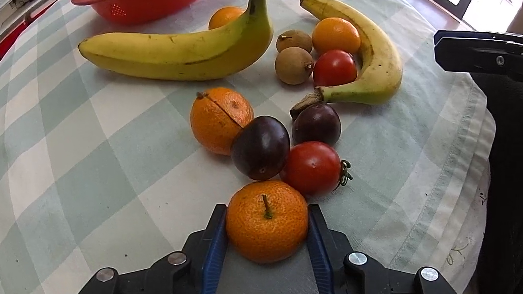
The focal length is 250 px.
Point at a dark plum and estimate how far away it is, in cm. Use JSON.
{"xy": [260, 153], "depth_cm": 10.6}
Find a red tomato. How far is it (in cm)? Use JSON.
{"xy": [310, 168], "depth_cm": 11.8}
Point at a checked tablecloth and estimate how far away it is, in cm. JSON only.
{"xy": [75, 153], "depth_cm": 14.6}
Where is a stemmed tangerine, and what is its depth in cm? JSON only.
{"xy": [267, 227], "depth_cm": 9.9}
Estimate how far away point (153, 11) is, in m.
0.207
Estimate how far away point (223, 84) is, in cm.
18.0
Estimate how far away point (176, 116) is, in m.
0.164
